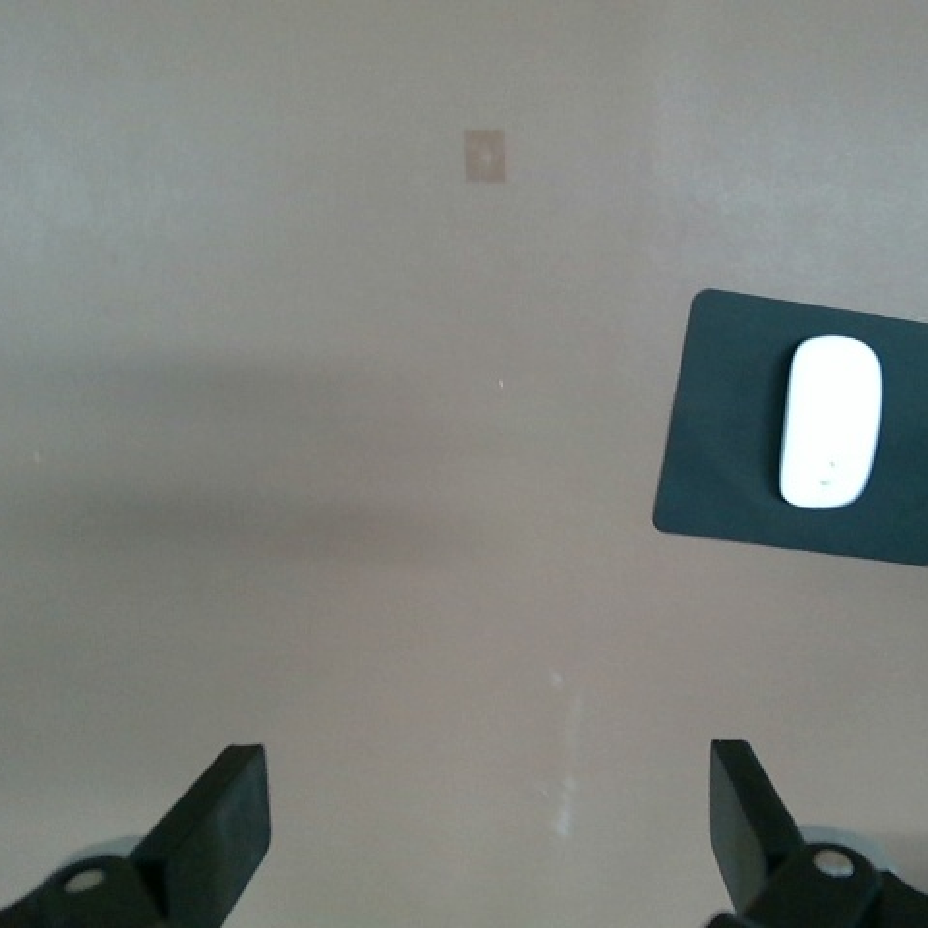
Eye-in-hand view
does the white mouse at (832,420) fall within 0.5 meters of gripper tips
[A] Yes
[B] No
A
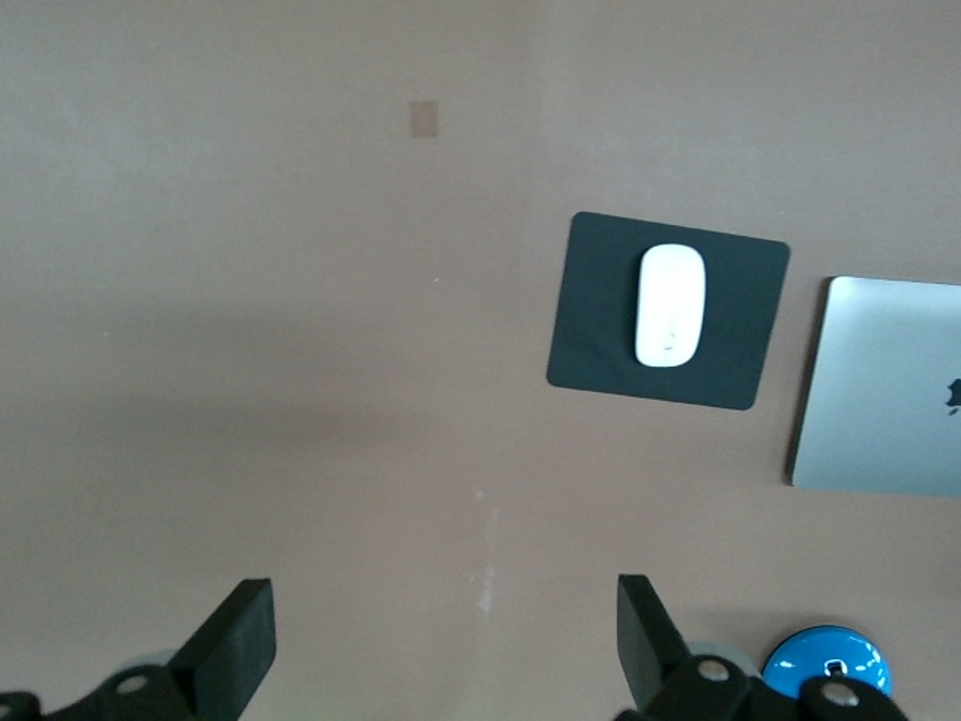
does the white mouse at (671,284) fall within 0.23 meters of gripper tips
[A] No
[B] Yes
A
